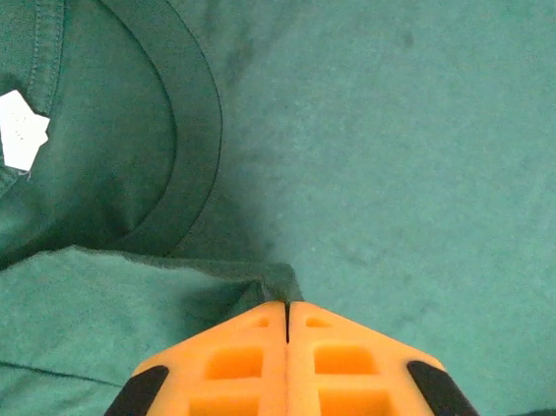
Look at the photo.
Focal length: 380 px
1. What does the white tag located at (24, 128) measure lengthwise? Report lengths in metres. Reply in plain English.
The physical length of the white tag located at (24, 128) comes to roughly 0.032 m.
2. closer one? the white tag located at (24, 128) / the green cloth located at (404, 86)
Reply in plain English.
Of the two, the white tag located at (24, 128) and the green cloth located at (404, 86), the one nearest the camera is the white tag.
